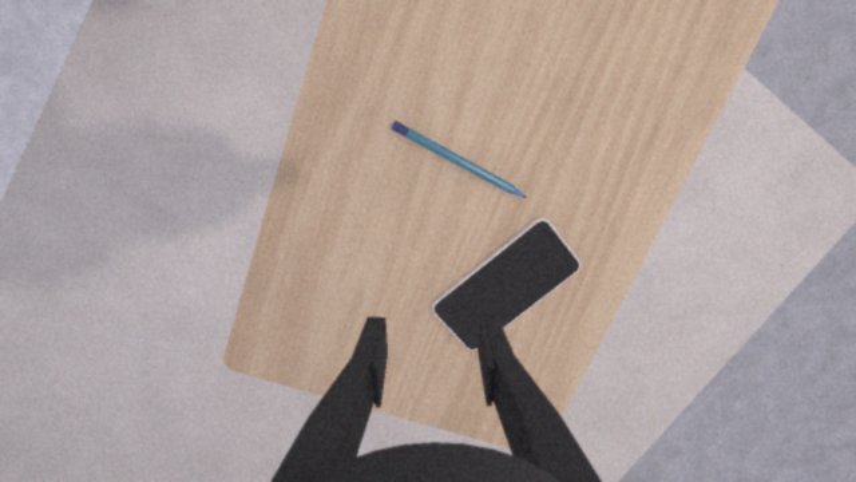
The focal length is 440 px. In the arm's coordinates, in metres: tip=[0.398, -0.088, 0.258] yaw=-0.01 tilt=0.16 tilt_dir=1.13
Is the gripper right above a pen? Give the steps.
Pen: pixel (455, 158)
Spot straight below the gripper: (410, 193)
Offset right in the image ≈ 0.042 m
Offset up in the image ≈ 0.033 m
Image right, in the arm's axes = (cos(yaw), sin(yaw)) = (cos(-0.01), sin(-0.01)) = (1.000, -0.010)
Image up, in the arm's axes = (-sin(yaw), cos(yaw)) = (0.010, 1.000)
Move = offset right × image right + offset up × image up = 0.042 × (1.000, -0.010) + 0.033 × (0.010, 1.000) = (0.042, 0.033) m
New position = tip + move = (0.398, -0.088) + (0.042, 0.033) = (0.440, -0.055) m
Distance to move = √(0.042² + 0.033²) = 0.053 m
Lined up (within 0.02 m)? 0.053 ≥ 0.02, so no
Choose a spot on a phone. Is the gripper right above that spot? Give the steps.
Phone: pixel (507, 281)
Spot straight below the gripper: (410, 193)
Offset right in the image ≈ 0.095 m
Offset up in the image ≈ -0.090 m
Image right, in the arm's axes = (cos(yaw), sin(yaw)) = (cos(-0.01), sin(-0.01)) = (1.000, -0.010)
Image up, in the arm's axes = (-sin(yaw), cos(yaw)) = (0.010, 1.000)
Move = offset right × image right + offset up × image up = 0.095 × (1.000, -0.010) + (-0.090) × (0.010, 1.000) = (0.094, -0.091) m
New position = tip + move = (0.398, -0.088) + (0.094, -0.091) = (0.492, -0.179) m
Distance to move = √(0.094² + (-0.091)²) = 0.131 m
Lined up (within 0.02 m)? 0.131 ≥ 0.02, so no
